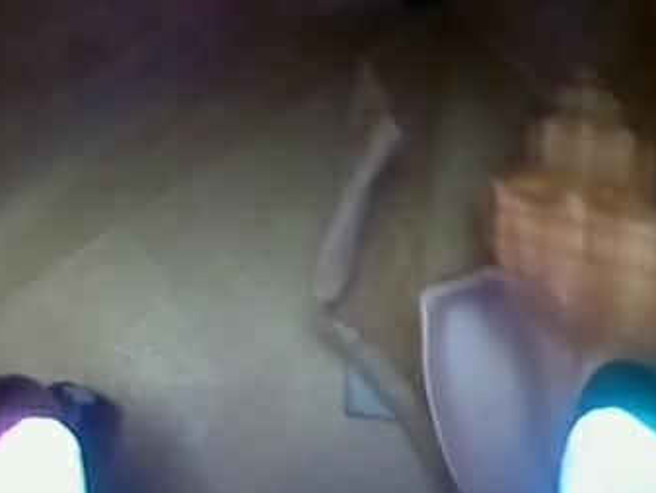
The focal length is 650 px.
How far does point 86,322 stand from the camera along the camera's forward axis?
0.120 m

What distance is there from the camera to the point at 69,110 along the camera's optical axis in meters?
0.127

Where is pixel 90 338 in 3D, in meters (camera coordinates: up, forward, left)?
(-0.017, 0.120, 0.044)

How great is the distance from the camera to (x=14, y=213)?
12.4 cm

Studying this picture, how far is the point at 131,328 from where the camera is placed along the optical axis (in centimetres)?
12.1

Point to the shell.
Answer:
(596, 234)

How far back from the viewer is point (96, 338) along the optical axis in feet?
0.393

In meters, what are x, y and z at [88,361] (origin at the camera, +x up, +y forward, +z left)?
(-0.022, 0.119, 0.044)

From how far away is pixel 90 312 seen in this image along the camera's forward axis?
12.1 centimetres

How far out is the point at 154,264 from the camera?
124mm

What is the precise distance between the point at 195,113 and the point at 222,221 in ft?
0.079

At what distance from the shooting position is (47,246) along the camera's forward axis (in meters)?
0.124
